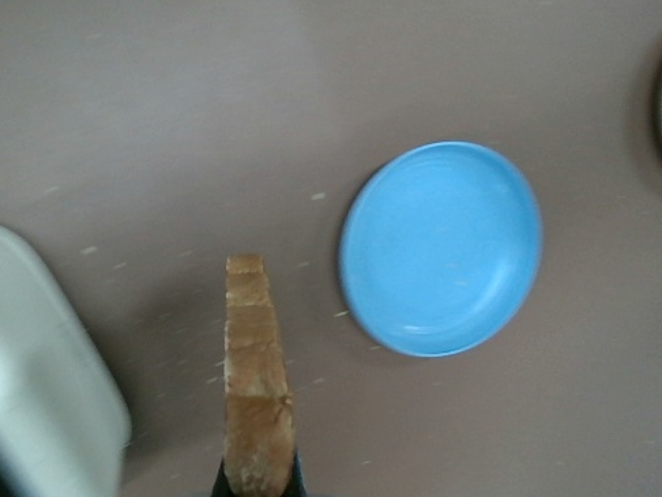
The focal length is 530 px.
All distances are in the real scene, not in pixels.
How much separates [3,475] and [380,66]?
0.409m

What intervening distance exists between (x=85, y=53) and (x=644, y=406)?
0.693m

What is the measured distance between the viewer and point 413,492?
554mm

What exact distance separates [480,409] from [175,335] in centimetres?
32.9

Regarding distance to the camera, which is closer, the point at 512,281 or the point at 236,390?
the point at 236,390

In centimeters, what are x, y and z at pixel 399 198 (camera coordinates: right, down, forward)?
(6.2, -4.5, 48.6)

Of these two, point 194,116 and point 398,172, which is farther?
point 398,172

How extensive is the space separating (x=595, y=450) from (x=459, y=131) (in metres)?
0.411

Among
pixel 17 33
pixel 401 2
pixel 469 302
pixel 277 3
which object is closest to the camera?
pixel 17 33

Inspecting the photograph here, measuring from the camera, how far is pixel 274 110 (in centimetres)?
44.5

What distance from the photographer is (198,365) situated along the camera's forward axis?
45.8 cm

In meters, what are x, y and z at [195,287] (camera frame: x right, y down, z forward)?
(-0.117, 0.034, 0.447)

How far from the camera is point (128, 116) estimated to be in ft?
1.343

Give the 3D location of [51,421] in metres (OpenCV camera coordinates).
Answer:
(-0.158, 0.098, 0.283)

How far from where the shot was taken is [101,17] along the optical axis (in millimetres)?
393

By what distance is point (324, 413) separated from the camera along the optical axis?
0.506 m

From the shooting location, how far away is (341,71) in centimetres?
45.8

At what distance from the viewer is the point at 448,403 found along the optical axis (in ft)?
1.800

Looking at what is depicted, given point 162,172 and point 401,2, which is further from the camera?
point 401,2

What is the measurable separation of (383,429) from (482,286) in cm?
17.4

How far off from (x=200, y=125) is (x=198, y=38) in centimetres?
6.7

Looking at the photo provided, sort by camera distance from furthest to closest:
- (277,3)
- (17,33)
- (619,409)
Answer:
1. (619,409)
2. (277,3)
3. (17,33)

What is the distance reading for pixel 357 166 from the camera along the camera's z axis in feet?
1.561
